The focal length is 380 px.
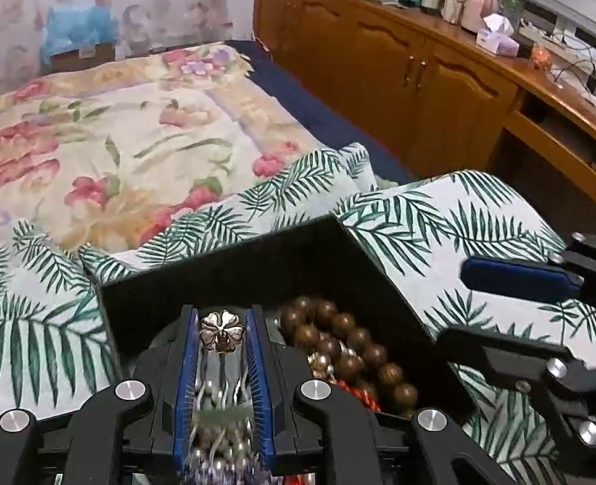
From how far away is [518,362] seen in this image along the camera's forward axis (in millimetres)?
117

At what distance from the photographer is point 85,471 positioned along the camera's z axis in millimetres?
51

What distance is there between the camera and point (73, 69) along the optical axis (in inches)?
49.75

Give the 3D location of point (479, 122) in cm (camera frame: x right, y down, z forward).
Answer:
(62.0, -37.8, 111.8)

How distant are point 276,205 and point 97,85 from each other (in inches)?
28.93

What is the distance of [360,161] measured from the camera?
76.9cm

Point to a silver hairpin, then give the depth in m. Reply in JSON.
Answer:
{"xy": [223, 330], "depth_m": 0.126}

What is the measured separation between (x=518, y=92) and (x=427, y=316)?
106.8 cm

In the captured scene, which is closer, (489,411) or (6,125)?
(489,411)

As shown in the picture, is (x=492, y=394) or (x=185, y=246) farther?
(x=185, y=246)

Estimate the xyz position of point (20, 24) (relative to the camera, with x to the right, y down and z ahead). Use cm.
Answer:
(-120.6, -99.8, 116.1)

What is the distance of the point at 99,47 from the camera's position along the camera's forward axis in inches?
53.07

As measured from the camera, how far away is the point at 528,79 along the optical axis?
934 millimetres

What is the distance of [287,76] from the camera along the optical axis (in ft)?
3.775

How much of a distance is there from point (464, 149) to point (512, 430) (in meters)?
1.192

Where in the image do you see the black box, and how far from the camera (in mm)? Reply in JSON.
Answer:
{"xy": [211, 272], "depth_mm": 178}

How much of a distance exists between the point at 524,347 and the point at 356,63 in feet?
5.129

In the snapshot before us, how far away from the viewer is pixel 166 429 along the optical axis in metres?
0.070
